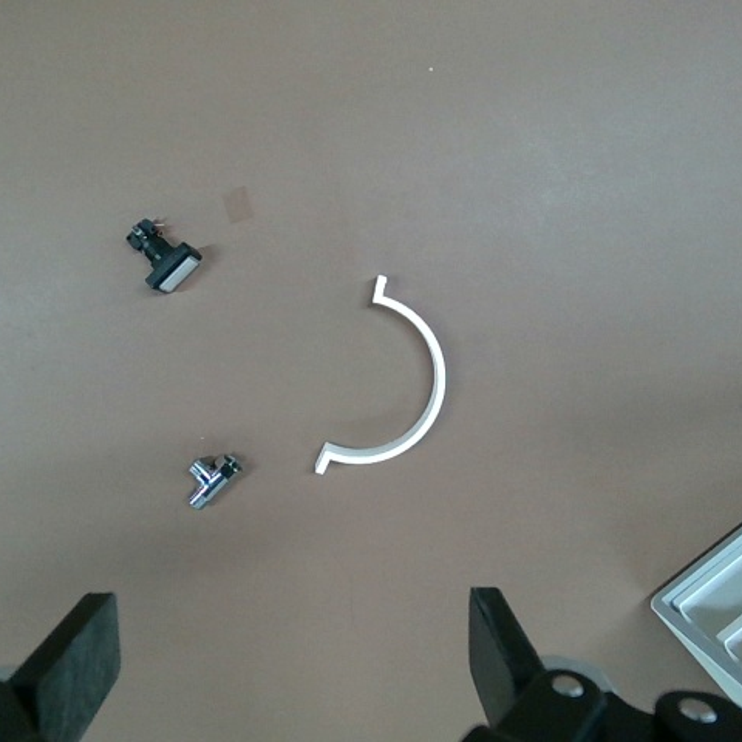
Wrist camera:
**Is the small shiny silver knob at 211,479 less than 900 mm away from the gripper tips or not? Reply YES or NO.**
YES

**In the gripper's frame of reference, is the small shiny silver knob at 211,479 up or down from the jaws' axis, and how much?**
69 mm down

